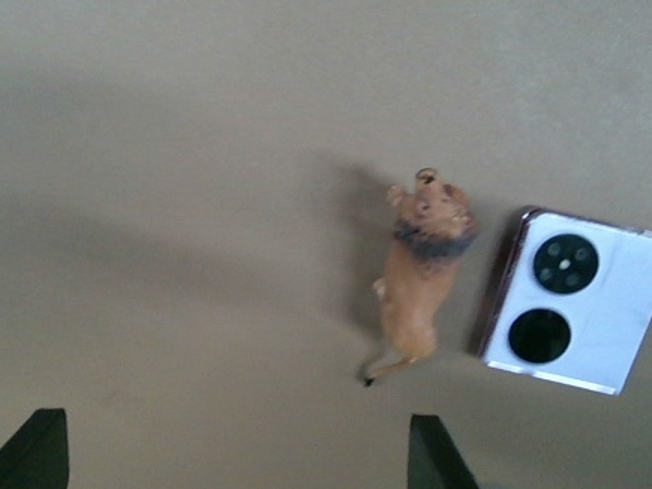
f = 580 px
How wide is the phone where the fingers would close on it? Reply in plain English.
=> 7.7 centimeters
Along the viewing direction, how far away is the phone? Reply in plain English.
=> It's 28.6 centimeters away.
